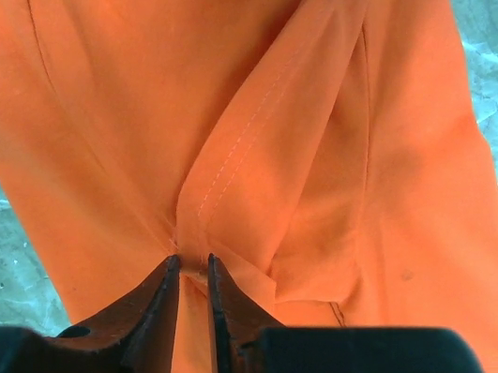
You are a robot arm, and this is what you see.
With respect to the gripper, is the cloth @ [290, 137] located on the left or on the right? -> Right
